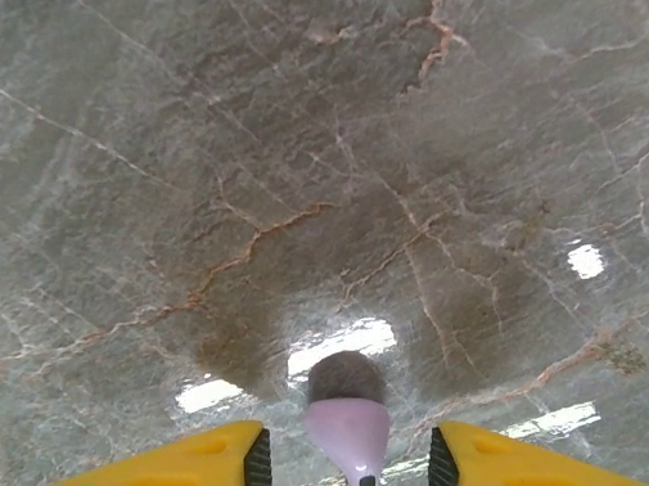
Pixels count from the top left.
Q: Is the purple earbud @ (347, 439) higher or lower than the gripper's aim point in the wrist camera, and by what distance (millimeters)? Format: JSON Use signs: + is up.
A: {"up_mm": 1}
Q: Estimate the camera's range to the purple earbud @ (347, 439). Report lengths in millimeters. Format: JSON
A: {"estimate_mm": 93}
